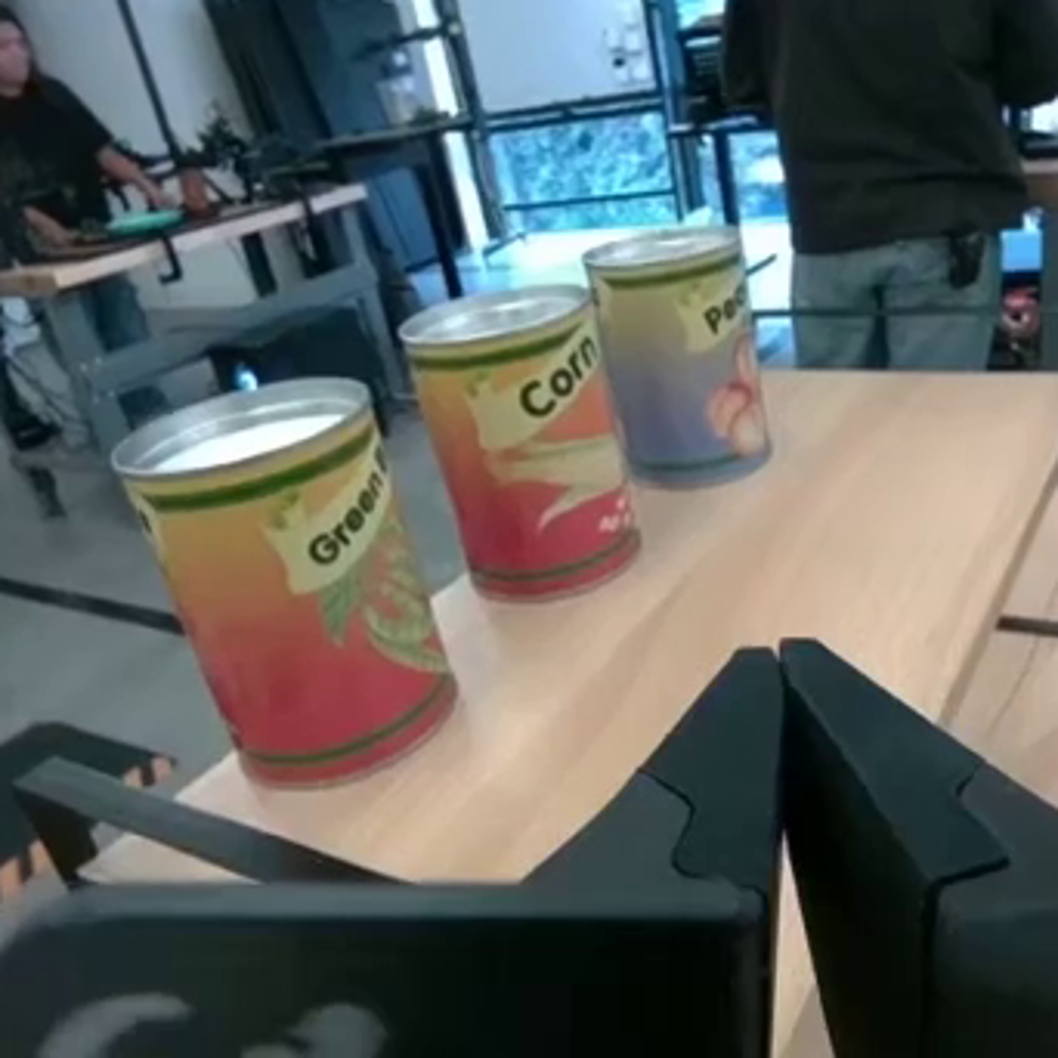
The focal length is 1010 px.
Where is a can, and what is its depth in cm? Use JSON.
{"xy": [258, 484], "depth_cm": 24.5}
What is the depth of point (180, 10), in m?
4.317
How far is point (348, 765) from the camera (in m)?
0.279
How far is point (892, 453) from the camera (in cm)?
42.3
